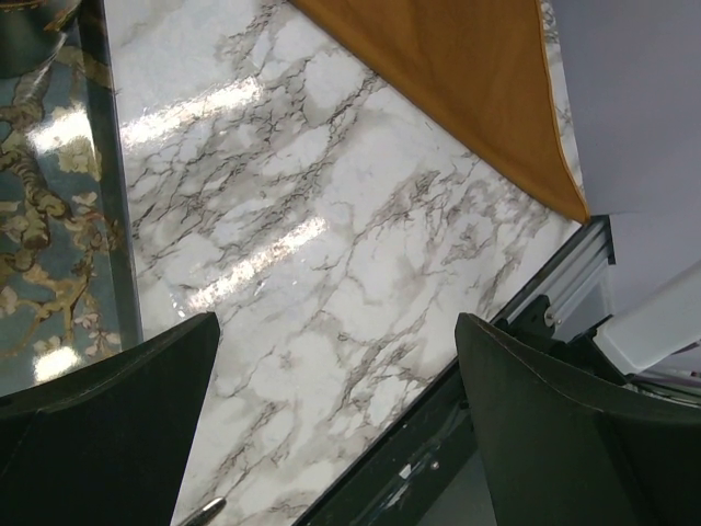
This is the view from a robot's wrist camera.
[request] How far is point x=405, y=16 beyond point x=260, y=305 as seen from the camera? Use cm.
[reply] 5.9 cm
[request] Checking: how far is point x=260, y=305 from point x=586, y=498? Use cm.
[reply] 30.2 cm
[request] For this image, determine the depth of point x=677, y=270. Use cm.
[reply] 66.4 cm
[request] Point x=64, y=44 to point x=277, y=338, how far? Use cm.
[reply] 24.5 cm
